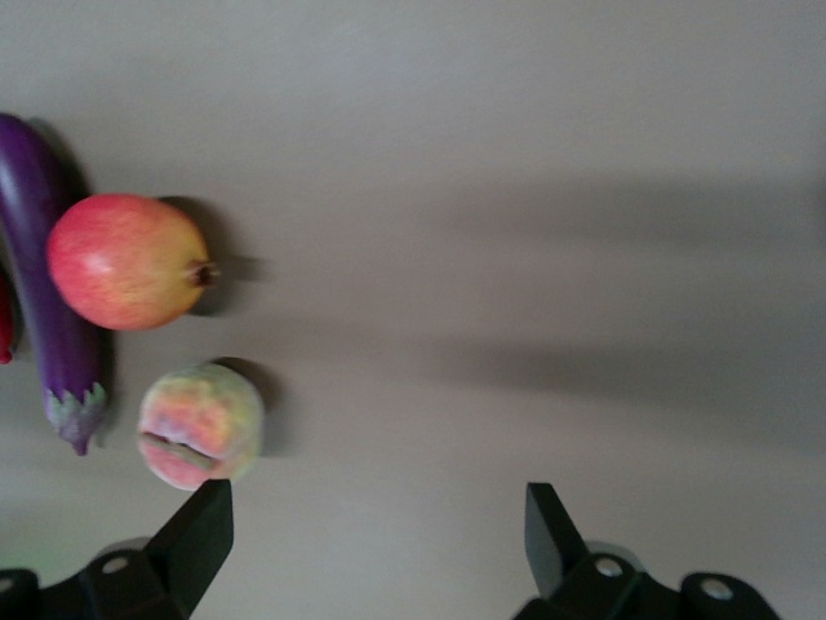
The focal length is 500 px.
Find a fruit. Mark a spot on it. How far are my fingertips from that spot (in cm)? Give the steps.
Where the fingertips would meet: pixel (383, 494), depth: about 16.4 cm
Fruit: pixel (130, 265), depth: about 25.2 cm
Ahead = object depth - fingertip depth = 25.2 - 16.4 = 8.8 cm
Right of the fingertips: about -13.4 cm
Down from the fingertips: about -8.3 cm
Total distance = sqrt(ahead^2 + right^2 + down^2) = sqrt(8.8^2 + (-13.4)^2 + (-8.3)^2) = 18.1 cm
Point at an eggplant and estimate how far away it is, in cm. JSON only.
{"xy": [35, 184], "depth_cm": 29.0}
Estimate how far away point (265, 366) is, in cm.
34.4
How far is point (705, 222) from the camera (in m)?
0.256
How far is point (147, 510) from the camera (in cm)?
42.5
